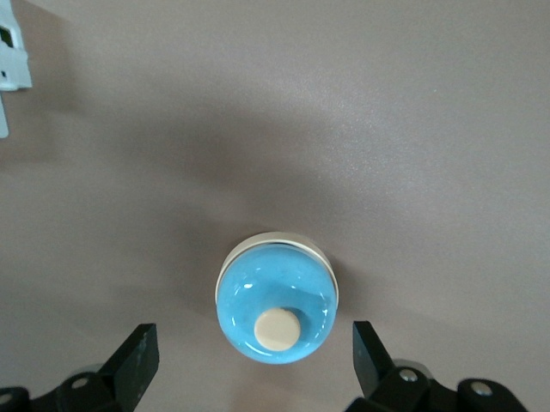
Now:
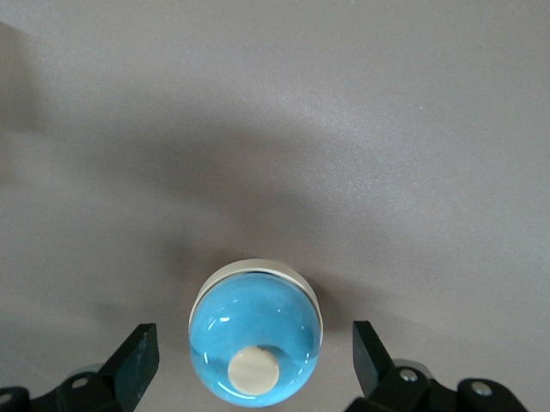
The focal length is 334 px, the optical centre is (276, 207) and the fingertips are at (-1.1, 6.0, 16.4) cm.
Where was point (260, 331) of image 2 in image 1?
[283, 294]
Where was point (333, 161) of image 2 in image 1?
[351, 141]
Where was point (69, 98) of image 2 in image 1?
[105, 81]
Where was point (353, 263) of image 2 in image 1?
[367, 238]
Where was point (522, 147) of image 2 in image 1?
[531, 128]
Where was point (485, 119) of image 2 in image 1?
[496, 102]
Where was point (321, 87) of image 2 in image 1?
[340, 70]
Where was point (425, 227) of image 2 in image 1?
[436, 204]
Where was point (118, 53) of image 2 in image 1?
[150, 38]
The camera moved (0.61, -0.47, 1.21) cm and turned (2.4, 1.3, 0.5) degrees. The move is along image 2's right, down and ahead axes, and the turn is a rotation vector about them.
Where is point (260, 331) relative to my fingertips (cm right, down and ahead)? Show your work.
In image 1: (283, 294)
Lens distortion: small
Without the rotation = (283, 294) rotated by (-2.4, -1.3, -0.5) degrees = (276, 309)
Parallax in y = 309 - 331 = -22 px
Pixels from centre = 309 - 207 = 102 px
Depth = (focal length * move down - pixels from centre * move ahead) / parallax = (334 * (-0.47) - 102 * 1.21) / (-22) = (-156.98 - 123.42) / (-22) = -280.4 / (-22) = 12.7 cm
Right of the camera = (x - centre x) * depth / focal length = (260 - 276) * 12.7 / 334 = -0.6 cm
Down from the camera = (y - centre y) * depth / focal length = (331 - 207) * 12.7 / 334 = 4.7 cm
Offset = (right, down, depth) - fingertips = (-0.6, 4.7, 12.7) - (-1.1, 6.0, 16.4) = (0.5, -1.3, -3.7) cm
Between the fingers? maybe
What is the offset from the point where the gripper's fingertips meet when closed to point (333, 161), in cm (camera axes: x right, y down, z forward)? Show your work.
In image 1: (351, 141)
Lens distortion: small
Without the rotation = (351, 141) rotated by (-2.4, -1.3, -0.5) degrees = (342, 155)
Parallax in x = 342 - 333 = 9 px, too small to triangulate
Depth: about 15.3 cm
Right of the camera = (x - centre x) * depth / focal length = (333 - 276) * 15.3 / 334 = 2.6 cm
Down from the camera = (y - centre y) * depth / focal length = (161 - 207) * 15.3 / 334 = -2.1 cm
Offset = (right, down, depth) - fingertips = (2.6, -2.1, 15.3) - (-1.1, 6.0, 16.4) = (3.7, -8.1, -1.1) cm
Between the fingers? no
